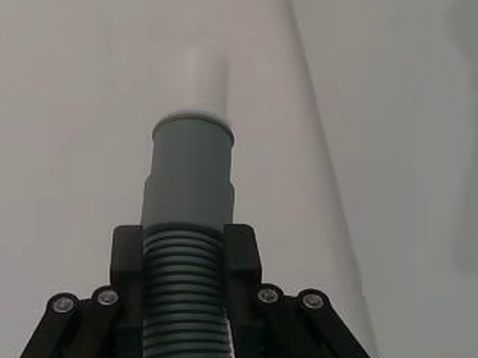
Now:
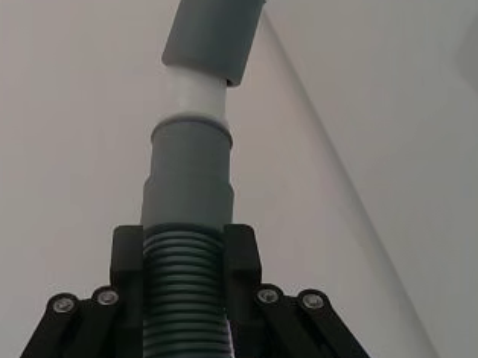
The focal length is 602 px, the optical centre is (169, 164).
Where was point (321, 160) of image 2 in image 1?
[319, 162]
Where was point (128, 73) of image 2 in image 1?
[156, 19]
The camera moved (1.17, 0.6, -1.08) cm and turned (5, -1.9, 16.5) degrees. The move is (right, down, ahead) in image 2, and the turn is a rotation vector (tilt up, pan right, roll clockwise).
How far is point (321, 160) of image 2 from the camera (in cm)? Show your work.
Same point in image 1: (319, 162)
Lens distortion: small
Without the rotation = (319, 162) rotated by (-5, 1.9, -16.5) degrees = (341, 168)
Disparity in x = 341 - 321 = 20 px
Pixels from centre = 341 - 169 = 172 px
Depth = (focal length × move right - pixels from centre × move ahead) / disparity = (602 × 1.17 - 172 × (-1.08)) / 20 = (704.34 - (-185.76)) / 20 = 890.1 / 20 = 44.5 cm
